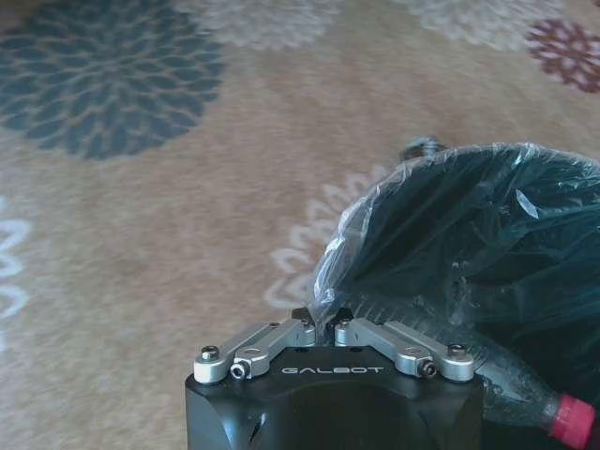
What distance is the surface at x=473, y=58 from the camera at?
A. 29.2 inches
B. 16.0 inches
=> A. 29.2 inches
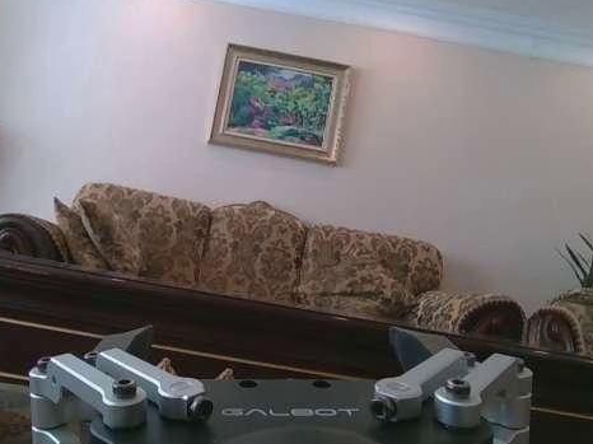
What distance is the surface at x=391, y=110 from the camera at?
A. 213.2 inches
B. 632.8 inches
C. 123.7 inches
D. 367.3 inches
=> C. 123.7 inches
